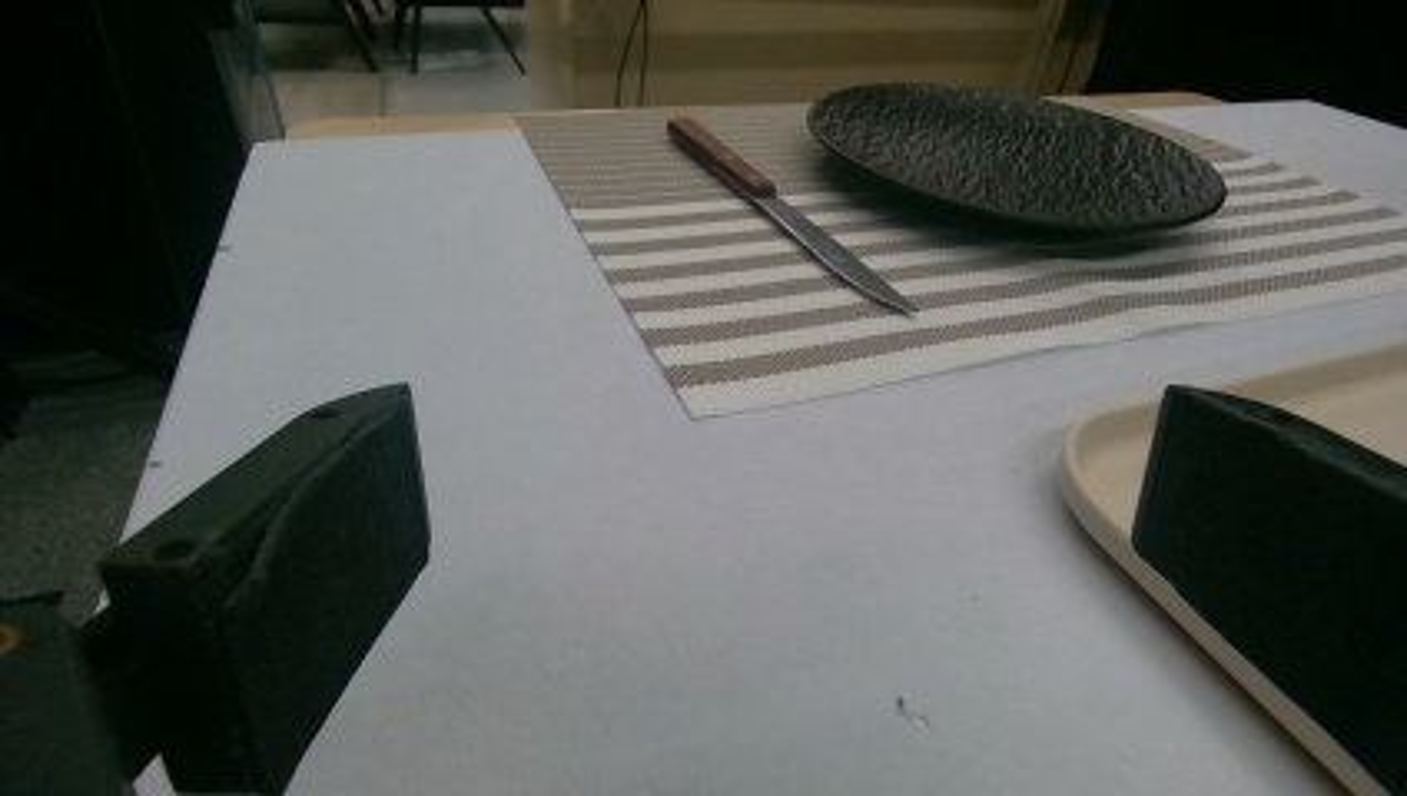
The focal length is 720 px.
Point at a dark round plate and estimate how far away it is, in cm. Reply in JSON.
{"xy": [1027, 160], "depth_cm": 39.9}
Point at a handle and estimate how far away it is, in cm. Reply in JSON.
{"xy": [691, 137], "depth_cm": 38.2}
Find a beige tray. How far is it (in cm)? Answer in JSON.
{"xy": [1345, 393], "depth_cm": 24.7}
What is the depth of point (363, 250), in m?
0.278
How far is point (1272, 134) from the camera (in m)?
0.523
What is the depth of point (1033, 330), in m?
0.270
